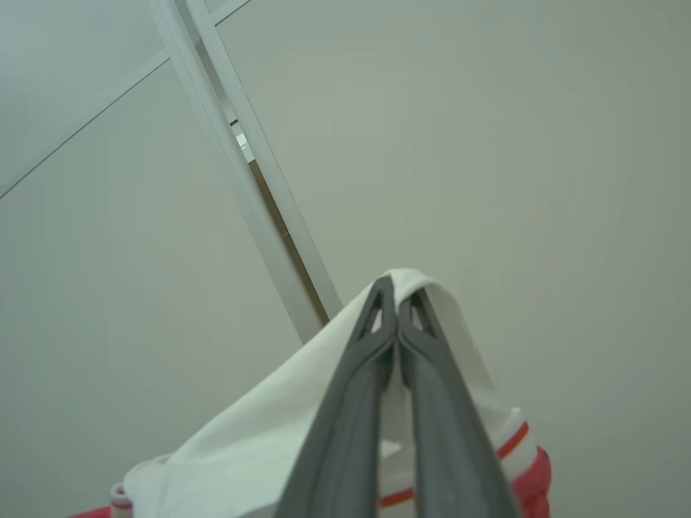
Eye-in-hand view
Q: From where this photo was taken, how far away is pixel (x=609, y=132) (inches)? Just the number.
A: 15.1
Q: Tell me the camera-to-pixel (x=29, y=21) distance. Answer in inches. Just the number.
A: 22.7
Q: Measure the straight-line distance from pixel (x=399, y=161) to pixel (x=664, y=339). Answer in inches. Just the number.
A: 15.9
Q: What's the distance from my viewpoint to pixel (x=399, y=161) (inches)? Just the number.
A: 18.1
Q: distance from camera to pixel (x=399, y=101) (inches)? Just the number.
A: 17.9
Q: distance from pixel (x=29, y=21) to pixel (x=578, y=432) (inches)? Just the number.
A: 40.2
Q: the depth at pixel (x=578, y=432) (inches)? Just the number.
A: 17.2
